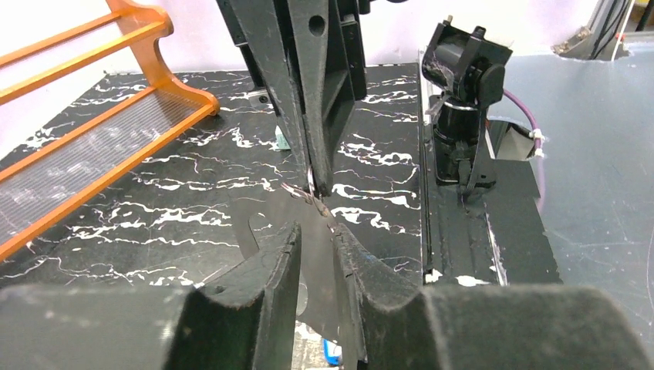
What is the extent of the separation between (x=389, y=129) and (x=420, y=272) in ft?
0.801

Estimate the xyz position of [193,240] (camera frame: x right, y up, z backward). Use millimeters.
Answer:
(-151, -63, -396)

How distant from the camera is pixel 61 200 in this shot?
46.5cm

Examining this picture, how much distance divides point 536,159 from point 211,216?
1.379 ft

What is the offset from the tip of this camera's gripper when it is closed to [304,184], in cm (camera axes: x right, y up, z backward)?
(-0.6, 1.9, -1.3)

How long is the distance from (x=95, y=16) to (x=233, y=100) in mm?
408

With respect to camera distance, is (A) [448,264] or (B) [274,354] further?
(A) [448,264]

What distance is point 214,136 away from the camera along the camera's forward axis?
0.546 metres

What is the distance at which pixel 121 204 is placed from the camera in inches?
17.96

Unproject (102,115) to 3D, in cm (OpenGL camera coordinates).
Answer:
(-40.0, 13.4, -60.4)

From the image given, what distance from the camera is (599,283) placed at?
304 millimetres

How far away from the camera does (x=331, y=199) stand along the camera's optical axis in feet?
1.371

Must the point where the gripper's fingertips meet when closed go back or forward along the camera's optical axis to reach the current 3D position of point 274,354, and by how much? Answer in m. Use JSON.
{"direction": "back", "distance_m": 0.076}

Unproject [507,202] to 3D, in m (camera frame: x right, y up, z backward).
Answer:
(0.215, -0.016, -0.381)

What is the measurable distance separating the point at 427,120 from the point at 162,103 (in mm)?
474

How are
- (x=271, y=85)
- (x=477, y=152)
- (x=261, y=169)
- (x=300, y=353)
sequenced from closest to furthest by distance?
(x=271, y=85)
(x=300, y=353)
(x=477, y=152)
(x=261, y=169)

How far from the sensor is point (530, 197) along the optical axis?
1.254ft

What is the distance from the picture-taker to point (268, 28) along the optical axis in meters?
0.158

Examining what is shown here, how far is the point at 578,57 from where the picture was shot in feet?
1.940

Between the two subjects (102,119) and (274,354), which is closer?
(274,354)

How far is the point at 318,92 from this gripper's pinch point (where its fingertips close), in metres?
0.064

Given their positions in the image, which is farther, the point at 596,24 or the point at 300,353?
the point at 596,24

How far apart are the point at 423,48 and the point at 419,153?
0.321 meters

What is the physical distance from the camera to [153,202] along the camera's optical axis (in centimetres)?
45.2

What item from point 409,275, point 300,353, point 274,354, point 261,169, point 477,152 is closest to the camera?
point 274,354

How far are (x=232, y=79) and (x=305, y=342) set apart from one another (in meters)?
0.557

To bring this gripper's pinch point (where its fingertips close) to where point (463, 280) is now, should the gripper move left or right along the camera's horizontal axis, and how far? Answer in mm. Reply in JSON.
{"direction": "right", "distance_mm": 142}
